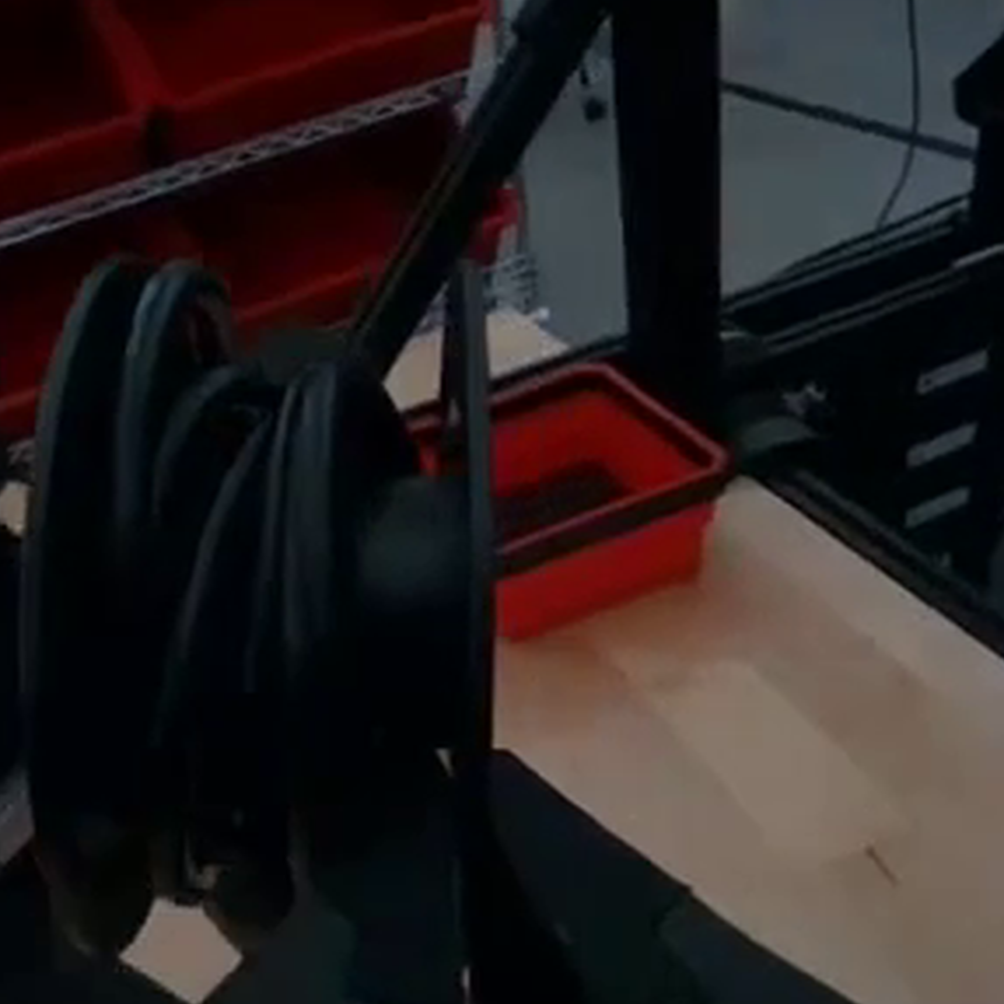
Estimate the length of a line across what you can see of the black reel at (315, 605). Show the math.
Real span ≈ 4.3 cm
Opposite edges: (26, 605), (491, 605)
Apparent span = 491 - 26 = 465 px
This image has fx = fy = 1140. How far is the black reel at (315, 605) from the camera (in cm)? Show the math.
Depth = focal length · real span / apparent span = 1140 · 4.3 / 465 = 10.5 cm
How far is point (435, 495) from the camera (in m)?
0.11
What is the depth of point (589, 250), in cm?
256.1
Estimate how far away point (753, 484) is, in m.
0.52
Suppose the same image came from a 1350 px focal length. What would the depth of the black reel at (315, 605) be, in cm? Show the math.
Depth = focal length · real span / apparent span = 1350 · 4.3 / 465 = 12.5 cm
